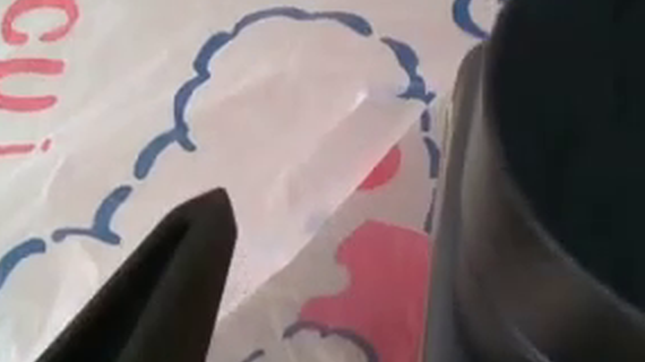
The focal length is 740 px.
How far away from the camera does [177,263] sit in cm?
10.1

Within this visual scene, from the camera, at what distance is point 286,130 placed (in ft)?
0.508

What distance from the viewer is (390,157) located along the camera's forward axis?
0.167m

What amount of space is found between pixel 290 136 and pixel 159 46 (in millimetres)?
33

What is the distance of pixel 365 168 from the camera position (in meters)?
0.166

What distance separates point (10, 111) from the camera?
125mm

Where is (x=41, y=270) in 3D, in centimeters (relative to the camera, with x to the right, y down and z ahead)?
(-4.7, 1.6, 13.8)

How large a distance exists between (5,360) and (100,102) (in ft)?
0.152

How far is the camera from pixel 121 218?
0.144 m

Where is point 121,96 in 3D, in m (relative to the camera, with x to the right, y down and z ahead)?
(-0.033, -0.014, 0.135)

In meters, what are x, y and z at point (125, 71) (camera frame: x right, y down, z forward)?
(-0.031, -0.018, 0.133)

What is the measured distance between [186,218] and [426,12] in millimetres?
65

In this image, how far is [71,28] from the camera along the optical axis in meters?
0.124

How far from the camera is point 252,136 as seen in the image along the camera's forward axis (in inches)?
5.99

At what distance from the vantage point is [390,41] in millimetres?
150
